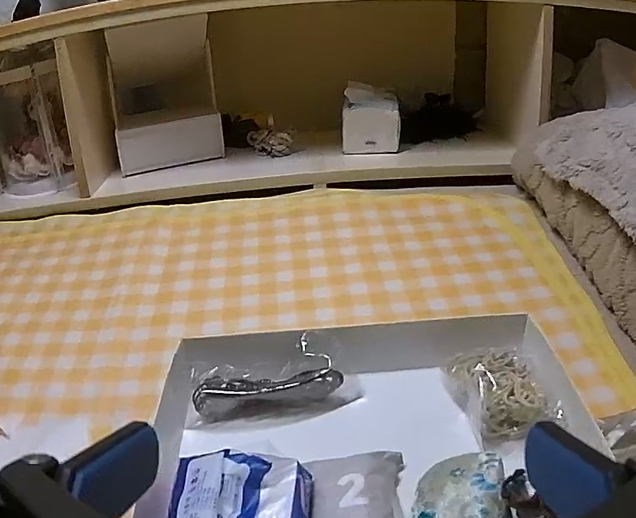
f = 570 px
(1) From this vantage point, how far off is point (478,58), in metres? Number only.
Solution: 0.999
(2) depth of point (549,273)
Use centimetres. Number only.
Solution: 62.2
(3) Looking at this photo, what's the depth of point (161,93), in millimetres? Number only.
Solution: 950
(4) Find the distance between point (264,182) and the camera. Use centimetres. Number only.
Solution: 84.1
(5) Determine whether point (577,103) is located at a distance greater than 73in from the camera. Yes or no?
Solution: No.
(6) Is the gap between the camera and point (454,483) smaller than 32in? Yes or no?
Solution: Yes.
